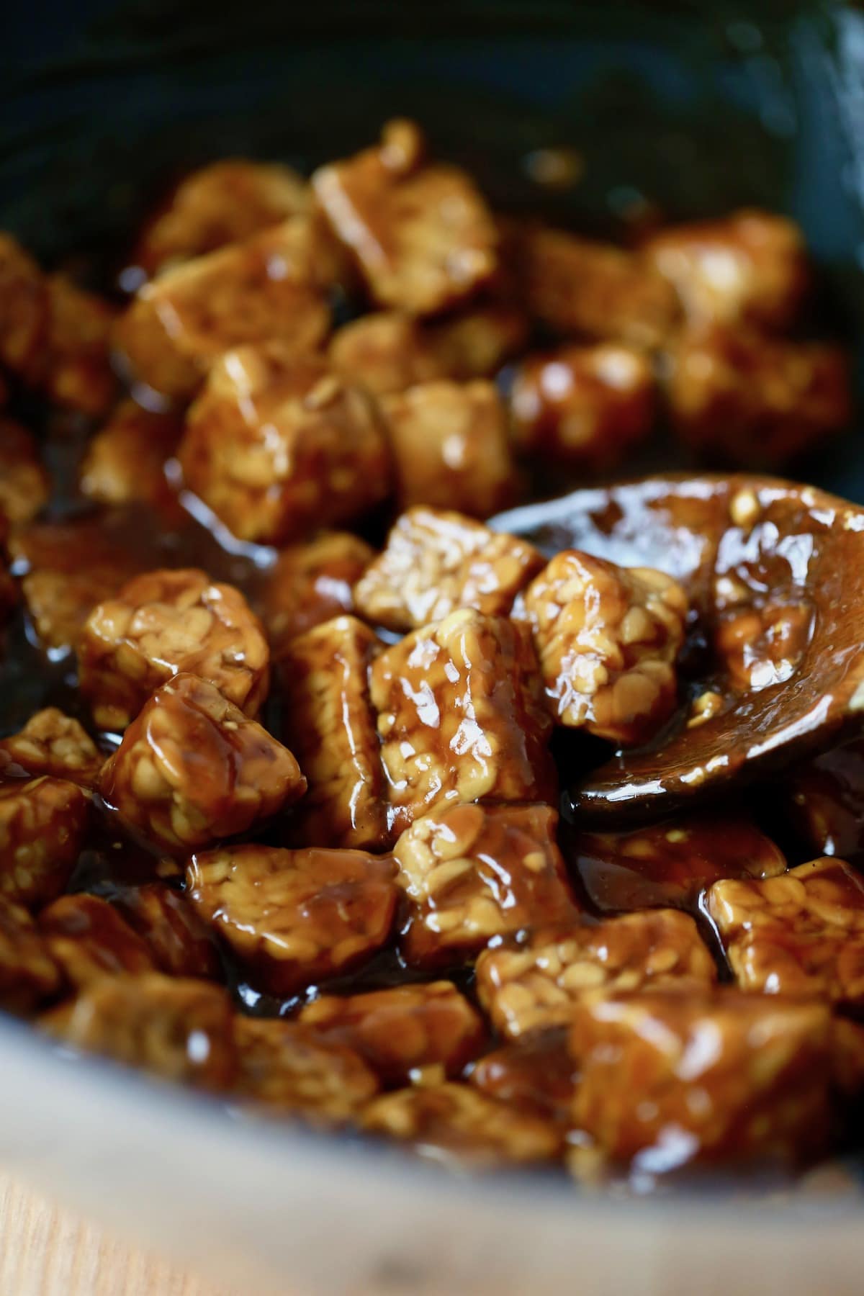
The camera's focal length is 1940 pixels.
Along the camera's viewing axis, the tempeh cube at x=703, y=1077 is 0.154 m out.
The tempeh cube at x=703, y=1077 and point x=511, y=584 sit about 0.068 m from each other.
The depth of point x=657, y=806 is 0.193 m.
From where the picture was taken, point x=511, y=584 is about 0.207 m away.
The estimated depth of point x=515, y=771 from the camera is 0.189 m.
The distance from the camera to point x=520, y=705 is 0.193 m.
